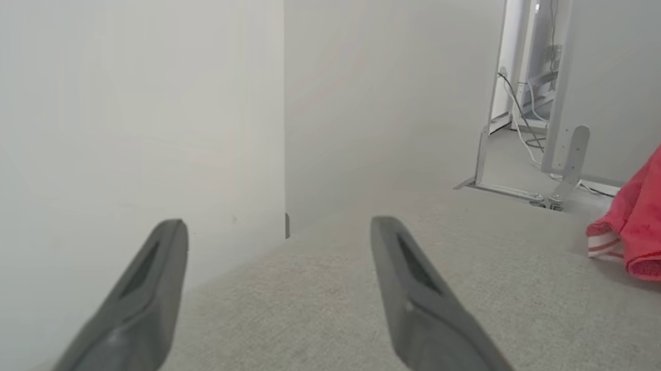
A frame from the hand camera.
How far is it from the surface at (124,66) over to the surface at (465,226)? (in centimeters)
36.4
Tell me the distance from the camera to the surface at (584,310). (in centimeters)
33.4
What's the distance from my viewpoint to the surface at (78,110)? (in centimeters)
39.1
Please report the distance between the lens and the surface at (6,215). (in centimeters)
36.1
